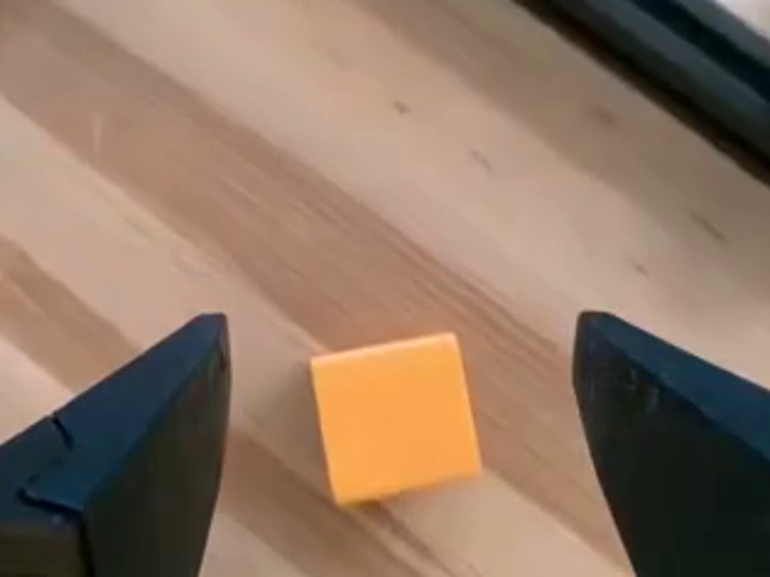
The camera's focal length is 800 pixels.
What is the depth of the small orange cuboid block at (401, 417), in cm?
16.1
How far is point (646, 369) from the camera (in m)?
0.084
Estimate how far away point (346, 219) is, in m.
0.196
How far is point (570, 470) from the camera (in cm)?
18.8
